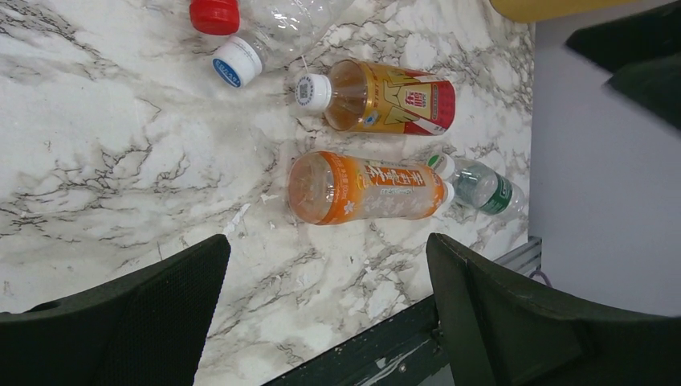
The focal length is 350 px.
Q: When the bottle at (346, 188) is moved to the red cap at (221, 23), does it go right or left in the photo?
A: Left.
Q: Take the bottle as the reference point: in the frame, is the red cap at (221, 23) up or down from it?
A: Up.
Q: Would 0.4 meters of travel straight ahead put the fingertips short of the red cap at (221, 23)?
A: No.
